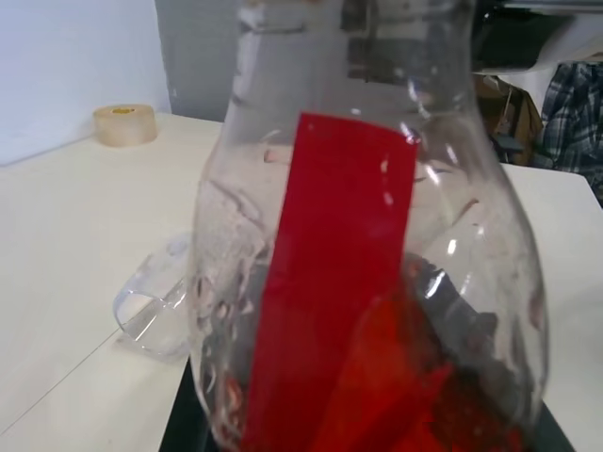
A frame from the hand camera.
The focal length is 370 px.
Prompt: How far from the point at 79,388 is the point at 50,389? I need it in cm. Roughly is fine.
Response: 2

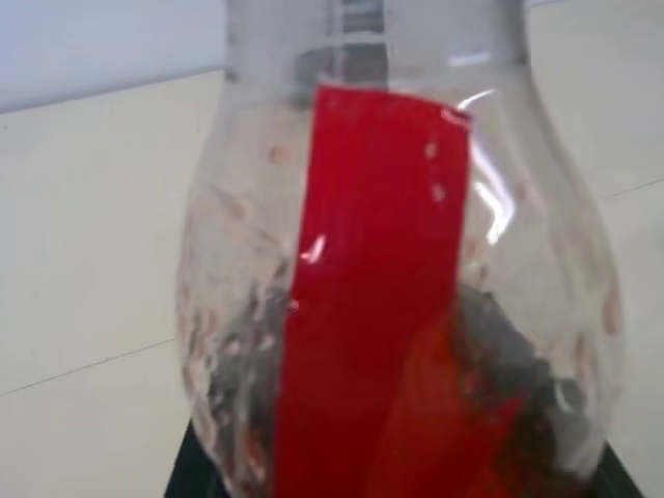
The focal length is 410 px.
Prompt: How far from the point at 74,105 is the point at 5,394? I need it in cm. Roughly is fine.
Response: 30

